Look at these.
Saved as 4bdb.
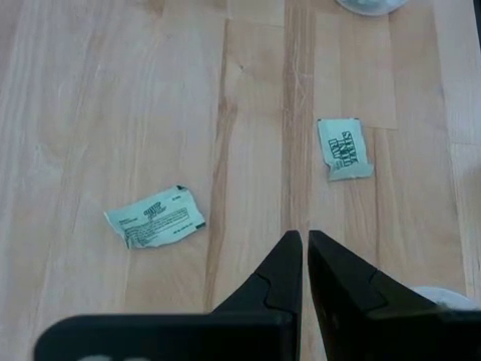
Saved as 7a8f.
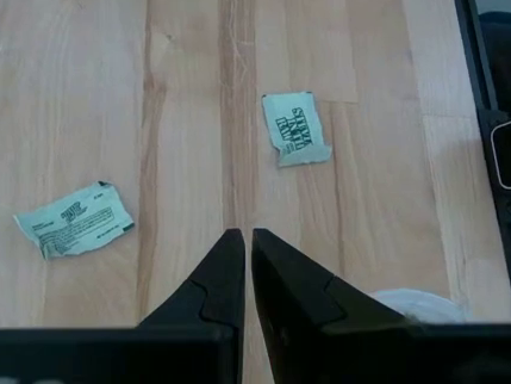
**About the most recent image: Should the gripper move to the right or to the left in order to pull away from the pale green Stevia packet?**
Right.

